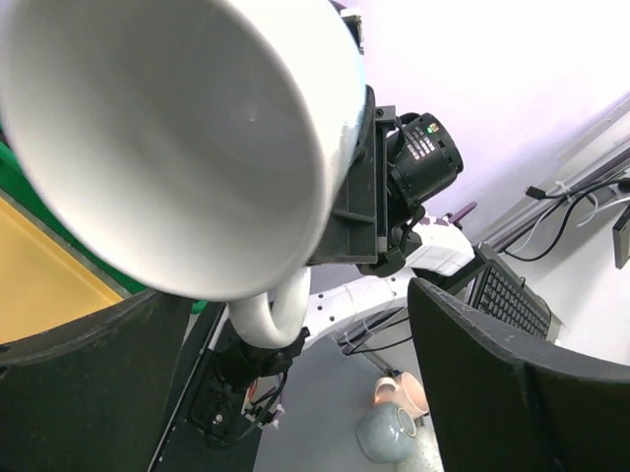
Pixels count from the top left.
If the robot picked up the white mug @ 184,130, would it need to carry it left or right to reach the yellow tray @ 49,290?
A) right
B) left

B

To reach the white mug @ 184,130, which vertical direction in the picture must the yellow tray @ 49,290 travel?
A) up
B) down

A

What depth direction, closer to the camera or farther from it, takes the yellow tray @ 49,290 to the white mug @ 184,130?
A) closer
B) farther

A

